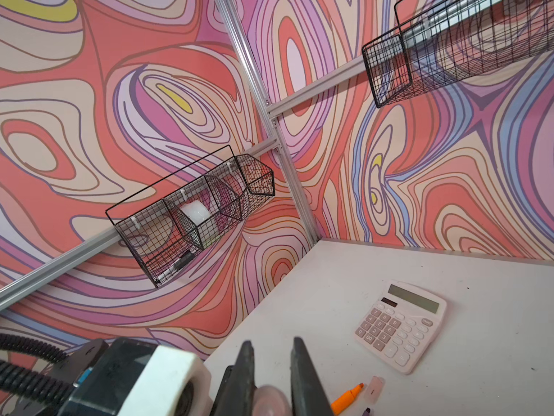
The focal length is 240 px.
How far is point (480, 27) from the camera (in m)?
0.40
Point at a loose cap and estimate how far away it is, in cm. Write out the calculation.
Location: (375, 387)
Endpoints: (366, 401), (381, 377)
Span in pixels = √((381 − 366)² + (401 − 377)²) = 28 px
Physical span ≈ 4.4 cm
Depth = focal length × physical span / span in pixels = 240 × 4.4 / 28 = 37.7 cm
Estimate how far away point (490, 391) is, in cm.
33.4
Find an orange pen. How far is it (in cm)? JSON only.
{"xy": [347, 398], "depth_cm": 39.3}
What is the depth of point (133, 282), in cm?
58.7
